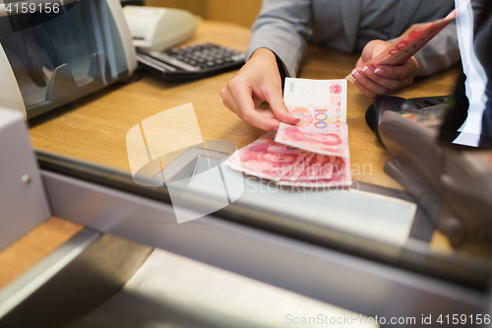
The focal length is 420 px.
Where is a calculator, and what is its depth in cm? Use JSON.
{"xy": [191, 61], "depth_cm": 81.2}
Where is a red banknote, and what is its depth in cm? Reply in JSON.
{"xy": [267, 159], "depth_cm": 52.1}
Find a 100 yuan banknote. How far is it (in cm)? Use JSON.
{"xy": [316, 116], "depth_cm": 56.8}
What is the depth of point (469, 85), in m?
0.47
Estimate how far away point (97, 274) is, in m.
0.61
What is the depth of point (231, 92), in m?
0.60
